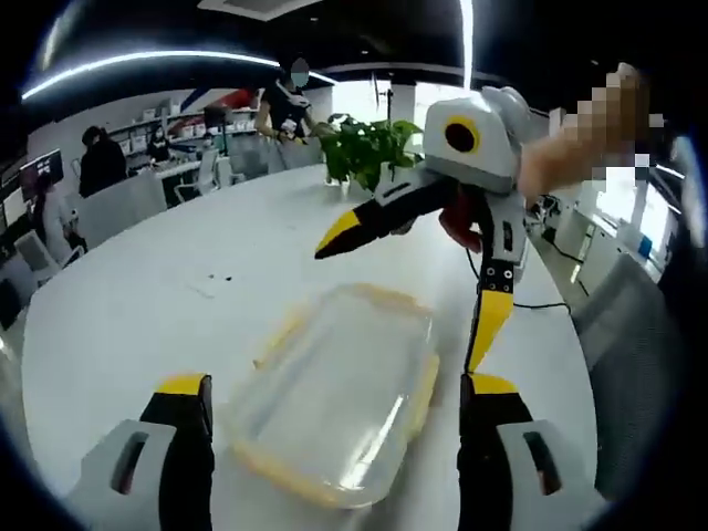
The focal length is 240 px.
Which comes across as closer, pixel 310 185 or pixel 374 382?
pixel 374 382

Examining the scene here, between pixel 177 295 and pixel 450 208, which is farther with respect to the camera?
pixel 177 295

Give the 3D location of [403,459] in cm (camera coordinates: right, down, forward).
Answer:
(4.6, 15.7, 13.9)

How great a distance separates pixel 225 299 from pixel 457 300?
34.2 cm

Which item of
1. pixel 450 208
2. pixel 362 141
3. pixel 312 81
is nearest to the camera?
pixel 450 208

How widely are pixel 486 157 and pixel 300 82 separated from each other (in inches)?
67.25

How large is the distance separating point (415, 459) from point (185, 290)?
14.79 inches

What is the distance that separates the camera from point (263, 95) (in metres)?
1.25

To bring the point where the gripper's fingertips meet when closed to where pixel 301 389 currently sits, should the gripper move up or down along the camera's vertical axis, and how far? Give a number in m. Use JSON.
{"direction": "down", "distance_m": 0.066}

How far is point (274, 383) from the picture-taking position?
202mm

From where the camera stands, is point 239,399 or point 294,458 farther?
point 239,399

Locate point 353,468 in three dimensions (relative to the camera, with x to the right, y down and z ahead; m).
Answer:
(0.005, 0.157, 0.133)

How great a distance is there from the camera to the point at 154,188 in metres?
1.76

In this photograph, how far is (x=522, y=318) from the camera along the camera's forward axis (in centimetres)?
28.9

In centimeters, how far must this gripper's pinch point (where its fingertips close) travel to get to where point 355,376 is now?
10.8

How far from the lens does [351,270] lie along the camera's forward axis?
0.38 metres

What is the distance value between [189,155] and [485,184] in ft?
18.05

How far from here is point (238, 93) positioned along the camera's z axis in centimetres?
403.8

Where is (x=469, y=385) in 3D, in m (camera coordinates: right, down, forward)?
(0.057, 0.055, 0.088)

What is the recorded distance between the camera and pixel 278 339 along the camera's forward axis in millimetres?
251

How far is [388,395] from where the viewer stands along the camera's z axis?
7.73 inches

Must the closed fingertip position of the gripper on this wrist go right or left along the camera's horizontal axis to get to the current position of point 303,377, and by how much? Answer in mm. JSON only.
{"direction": "left", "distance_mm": 40}

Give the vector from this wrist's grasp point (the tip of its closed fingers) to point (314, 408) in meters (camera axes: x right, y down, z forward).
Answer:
(-0.027, 0.077, 0.058)

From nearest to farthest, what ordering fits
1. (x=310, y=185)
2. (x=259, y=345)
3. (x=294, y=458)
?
(x=294, y=458), (x=259, y=345), (x=310, y=185)

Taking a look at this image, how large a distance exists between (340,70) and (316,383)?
6.05 metres

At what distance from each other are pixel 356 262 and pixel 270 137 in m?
1.35

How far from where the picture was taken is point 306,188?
845 mm
